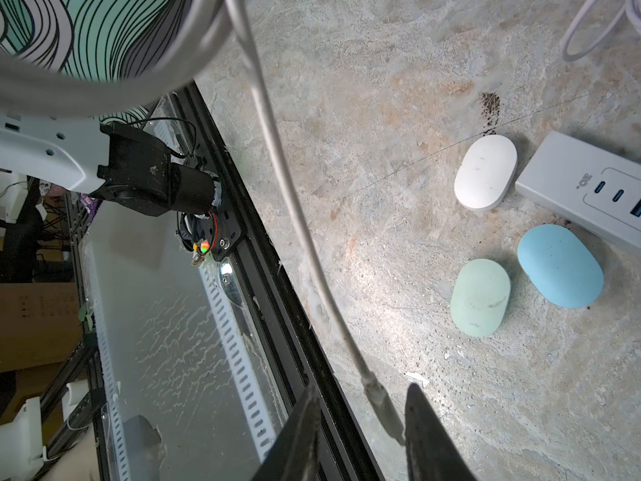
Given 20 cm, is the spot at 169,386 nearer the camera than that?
no
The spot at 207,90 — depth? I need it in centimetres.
54.0 cm
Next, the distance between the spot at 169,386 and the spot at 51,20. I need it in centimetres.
57.7 cm
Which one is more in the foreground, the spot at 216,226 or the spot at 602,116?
the spot at 602,116
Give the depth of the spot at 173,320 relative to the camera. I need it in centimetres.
51.4 cm
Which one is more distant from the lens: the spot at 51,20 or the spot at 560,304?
the spot at 51,20
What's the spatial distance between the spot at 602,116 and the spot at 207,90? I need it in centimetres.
57.3 cm
